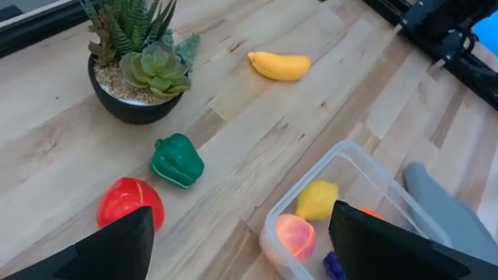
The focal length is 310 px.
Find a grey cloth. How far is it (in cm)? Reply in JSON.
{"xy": [451, 214], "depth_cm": 41.0}
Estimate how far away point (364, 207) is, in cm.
40.3
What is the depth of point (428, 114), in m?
0.533
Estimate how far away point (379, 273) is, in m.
0.078
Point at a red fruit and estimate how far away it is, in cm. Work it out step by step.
Location: (131, 195)
Endpoints: (100, 201), (162, 205)
Size in the image = √((162 - 100)² + (205 - 201)²) = 62 px
Physical size ≈ 5.4 cm
Depth = focal length × physical size / size in the image = 310 × 5.4 / 62 = 27.0 cm
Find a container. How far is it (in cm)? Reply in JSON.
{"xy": [348, 157], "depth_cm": 35.9}
